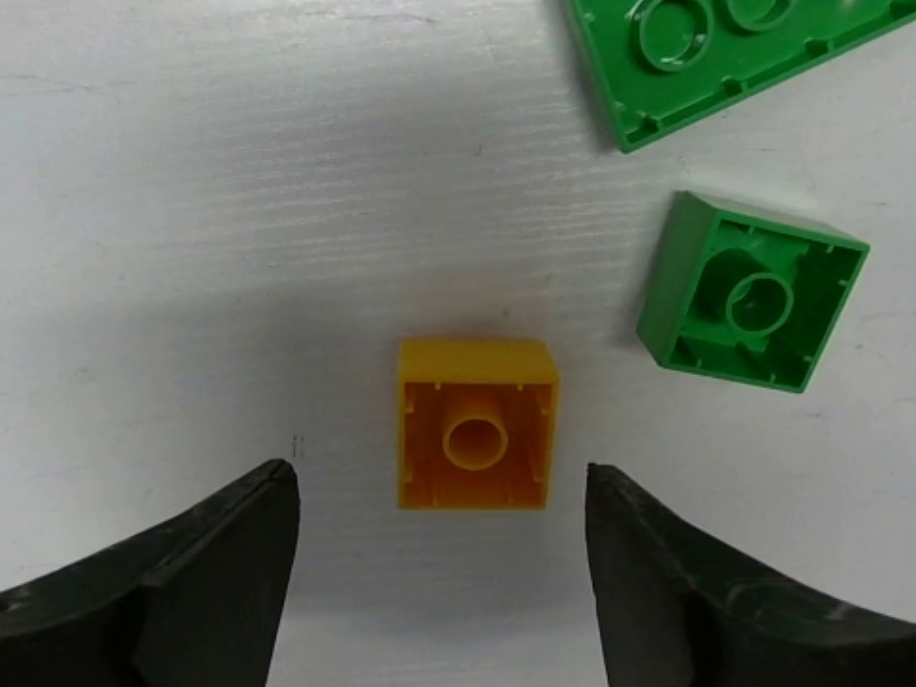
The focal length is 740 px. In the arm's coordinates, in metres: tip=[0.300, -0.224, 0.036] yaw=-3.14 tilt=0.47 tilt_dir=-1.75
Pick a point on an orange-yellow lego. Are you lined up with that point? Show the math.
Orange-yellow lego: at (476, 398)
Where the gripper would land: (437, 459)
Offset right in the image ~ 0.008 m
Offset up in the image ~ 0.015 m
Image right, in the arm's axes = (cos(yaw), sin(yaw)) = (cos(-3.14), sin(-3.14)) = (-1.000, -0.002)
Image up, in the arm's axes = (-sin(yaw), cos(yaw)) = (0.002, -1.000)
Move = offset right * image right + offset up * image up = 0.008 * (-1.000, -0.002) + 0.015 * (0.002, -1.000) = (-0.008, -0.015) m
Target = tip + move = (0.300, -0.224) + (-0.008, -0.015) = (0.292, -0.239) m
Distance to move = sqrt((-0.008)**2 + (-0.015)**2) = 0.017 m
Lined up (within 0.02 m)? 0.017 < 0.02, so yes
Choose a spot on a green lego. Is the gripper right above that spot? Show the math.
Green lego: at (691, 23)
Where the gripper would land: (437, 459)
Offset right in the image ~ 0.047 m
Offset up in the image ~ 0.083 m
Image right, in the arm's axes = (cos(yaw), sin(yaw)) = (cos(-3.14), sin(-3.14)) = (-1.000, -0.002)
Image up, in the arm's axes = (-sin(yaw), cos(yaw)) = (0.002, -1.000)
Move = offset right * image right + offset up * image up = 0.047 * (-1.000, -0.002) + 0.083 * (0.002, -1.000) = (-0.047, -0.083) m
Target = tip + move = (0.300, -0.224) + (-0.047, -0.083) = (0.253, -0.307) m
Distance to move = sqrt((-0.047)**2 + (-0.083)**2) = 0.095 m
Lined up (within 0.02 m)? 0.095 >= 0.02, so no
